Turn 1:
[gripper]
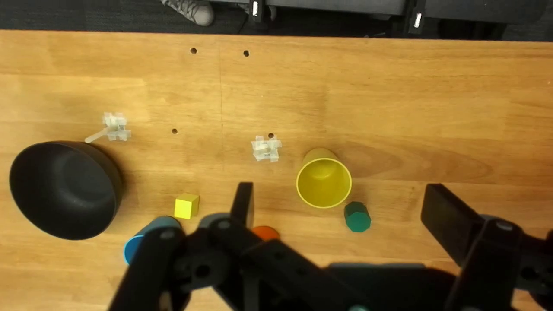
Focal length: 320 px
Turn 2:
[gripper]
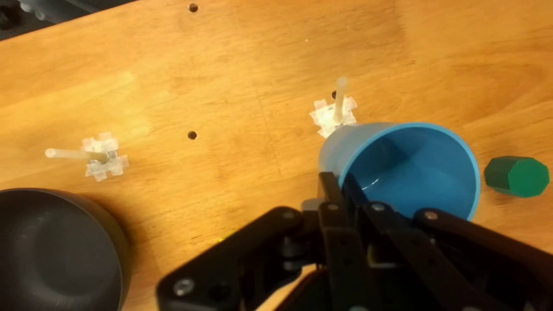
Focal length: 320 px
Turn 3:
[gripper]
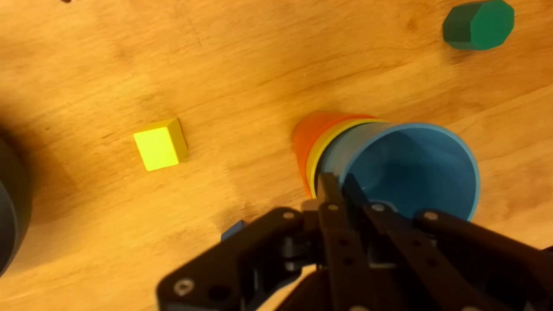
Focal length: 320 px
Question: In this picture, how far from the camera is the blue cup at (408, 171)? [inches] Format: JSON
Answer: {"value_in": 8.3}

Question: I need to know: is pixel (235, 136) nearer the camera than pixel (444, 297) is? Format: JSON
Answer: {"value": false}

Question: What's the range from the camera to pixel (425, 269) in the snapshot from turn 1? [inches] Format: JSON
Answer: {"value_in": 3.8}

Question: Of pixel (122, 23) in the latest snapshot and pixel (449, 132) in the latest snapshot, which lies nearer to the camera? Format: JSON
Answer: {"value": "pixel (449, 132) in the latest snapshot"}

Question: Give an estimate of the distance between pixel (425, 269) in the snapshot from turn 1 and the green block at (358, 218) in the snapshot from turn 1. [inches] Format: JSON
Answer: {"value_in": 16.9}

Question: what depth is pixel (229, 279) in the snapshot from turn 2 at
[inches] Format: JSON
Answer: {"value_in": 3.5}

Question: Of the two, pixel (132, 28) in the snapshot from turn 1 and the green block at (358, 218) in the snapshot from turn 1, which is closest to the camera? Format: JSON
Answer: {"value": "green block at (358, 218) in the snapshot from turn 1"}

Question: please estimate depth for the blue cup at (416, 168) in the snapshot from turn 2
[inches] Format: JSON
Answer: {"value_in": 8.0}

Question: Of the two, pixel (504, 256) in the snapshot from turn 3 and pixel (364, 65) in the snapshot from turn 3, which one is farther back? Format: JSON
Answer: {"value": "pixel (364, 65) in the snapshot from turn 3"}

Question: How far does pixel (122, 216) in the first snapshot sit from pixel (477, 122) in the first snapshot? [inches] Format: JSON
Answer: {"value_in": 24.5}

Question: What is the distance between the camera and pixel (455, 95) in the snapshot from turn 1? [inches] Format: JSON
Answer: {"value_in": 18.7}

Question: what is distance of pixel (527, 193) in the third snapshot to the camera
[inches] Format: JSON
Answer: {"value_in": 14.8}

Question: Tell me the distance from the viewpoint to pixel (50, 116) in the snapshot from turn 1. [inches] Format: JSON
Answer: {"value_in": 20.9}

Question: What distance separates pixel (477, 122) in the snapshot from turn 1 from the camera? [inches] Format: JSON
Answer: {"value_in": 19.1}

